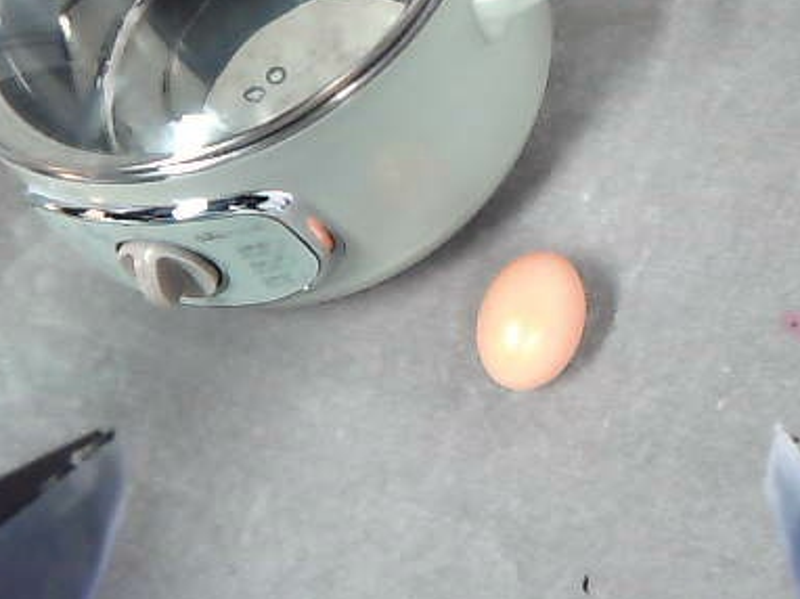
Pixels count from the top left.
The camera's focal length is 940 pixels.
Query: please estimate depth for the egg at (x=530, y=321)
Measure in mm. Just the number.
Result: 370
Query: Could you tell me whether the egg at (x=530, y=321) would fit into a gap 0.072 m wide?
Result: Yes
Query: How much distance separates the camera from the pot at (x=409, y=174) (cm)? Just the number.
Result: 36.1
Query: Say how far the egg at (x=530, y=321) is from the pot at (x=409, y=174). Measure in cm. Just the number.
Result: 7.4
